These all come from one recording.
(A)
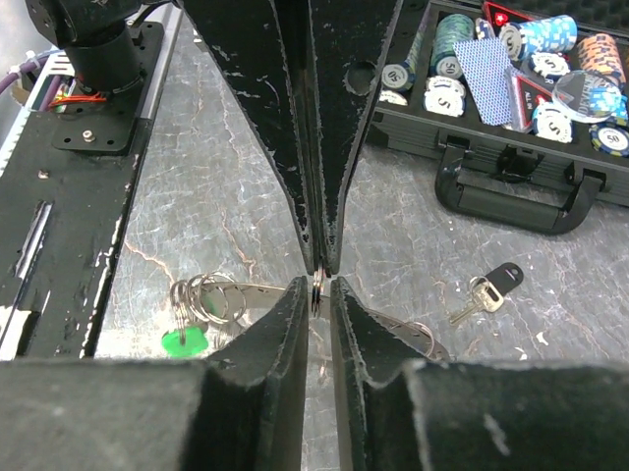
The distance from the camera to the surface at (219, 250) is 0.365 m.
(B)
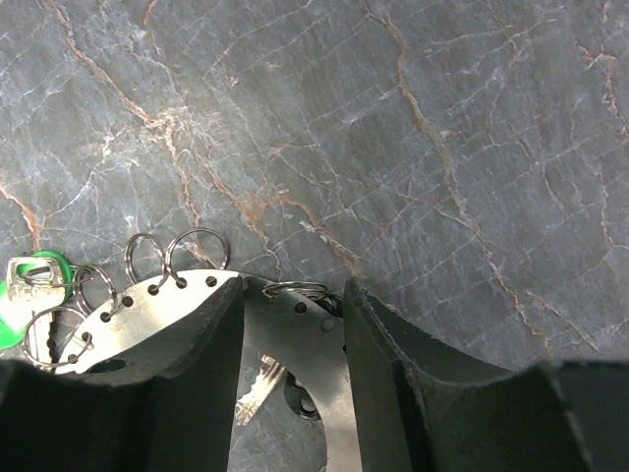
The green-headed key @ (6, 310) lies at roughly 0.163 m from the camera.
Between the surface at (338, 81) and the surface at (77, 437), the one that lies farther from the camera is the surface at (338, 81).
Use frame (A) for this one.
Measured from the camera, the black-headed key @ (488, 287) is 0.358 m away.
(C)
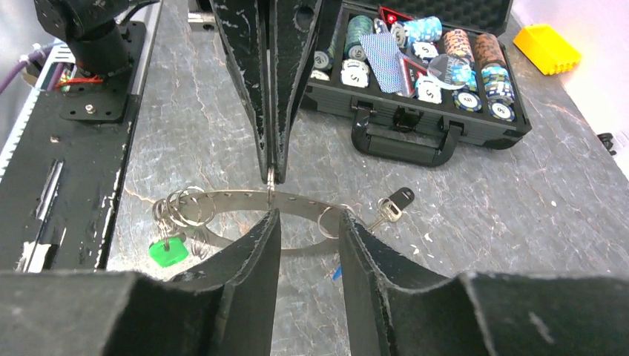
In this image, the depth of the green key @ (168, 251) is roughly 0.326 m.
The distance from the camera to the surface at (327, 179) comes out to 0.403 m.
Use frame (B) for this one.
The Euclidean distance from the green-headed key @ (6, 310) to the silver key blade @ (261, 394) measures 0.107 m.
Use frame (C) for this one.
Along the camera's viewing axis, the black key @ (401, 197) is 0.403 m out.
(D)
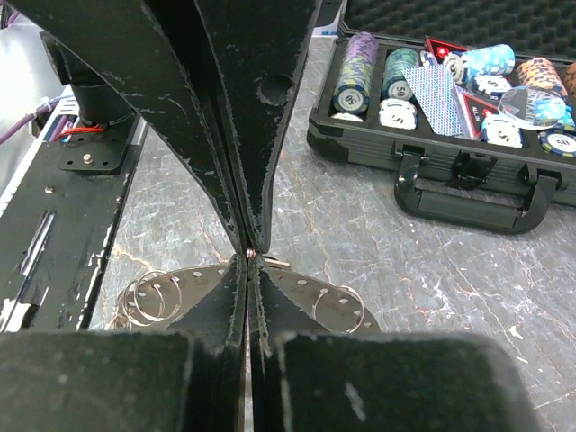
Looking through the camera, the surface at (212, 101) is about 0.090 m away.
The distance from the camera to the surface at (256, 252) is 0.143 m.
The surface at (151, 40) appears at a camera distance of 0.070 m.
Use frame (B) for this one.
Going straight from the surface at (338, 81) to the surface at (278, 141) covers 0.031 m.
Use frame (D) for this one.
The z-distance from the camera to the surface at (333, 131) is 0.401 m.
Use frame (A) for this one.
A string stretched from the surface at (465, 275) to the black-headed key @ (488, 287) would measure 0.022 m.
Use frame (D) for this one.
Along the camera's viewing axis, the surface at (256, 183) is 0.114 m out.
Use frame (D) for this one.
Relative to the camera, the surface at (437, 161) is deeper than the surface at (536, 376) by 0.088 m.
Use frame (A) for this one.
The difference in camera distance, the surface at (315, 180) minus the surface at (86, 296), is -0.209 m.
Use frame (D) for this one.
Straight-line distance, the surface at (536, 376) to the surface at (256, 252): 0.283 m.
